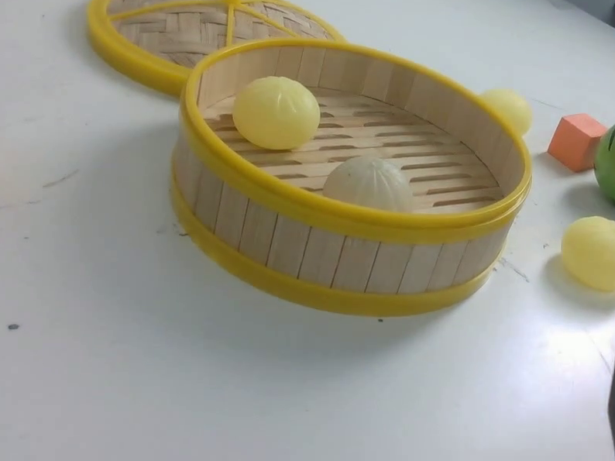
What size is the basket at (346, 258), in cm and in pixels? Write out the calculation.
Physical size ≈ 19.6 cm
Edge pixels: (180, 130), (509, 227)
Size in pixels = sqrt((509 - 180)^2 + (227 - 130)^2) = 343 px
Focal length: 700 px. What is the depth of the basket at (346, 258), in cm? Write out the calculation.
Depth = focal length * physical size / size in pixels = 700 * 19.6 / 343 = 40.0 cm
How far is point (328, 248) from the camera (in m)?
0.361
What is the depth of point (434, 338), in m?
0.387
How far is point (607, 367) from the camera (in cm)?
40.8
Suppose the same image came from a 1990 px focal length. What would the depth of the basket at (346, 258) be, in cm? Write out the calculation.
Depth = focal length * physical size / size in pixels = 1990 * 19.6 / 343 = 113.7 cm
